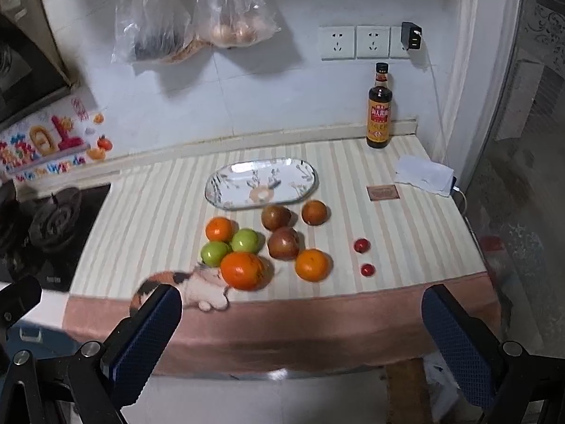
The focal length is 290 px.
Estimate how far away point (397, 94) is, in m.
0.740
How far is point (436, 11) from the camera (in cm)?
54.9
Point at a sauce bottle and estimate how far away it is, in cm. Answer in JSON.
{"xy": [380, 95], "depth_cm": 67.4}
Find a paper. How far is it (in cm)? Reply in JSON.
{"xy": [414, 171], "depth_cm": 68.9}
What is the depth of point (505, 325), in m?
0.593
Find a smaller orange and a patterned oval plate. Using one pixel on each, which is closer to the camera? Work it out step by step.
Smaller orange: at (221, 228), depth ≈ 59.4 cm
Patterned oval plate: at (252, 184), depth ≈ 72.3 cm
Depths: 59.4 < 72.3
Answer: smaller orange
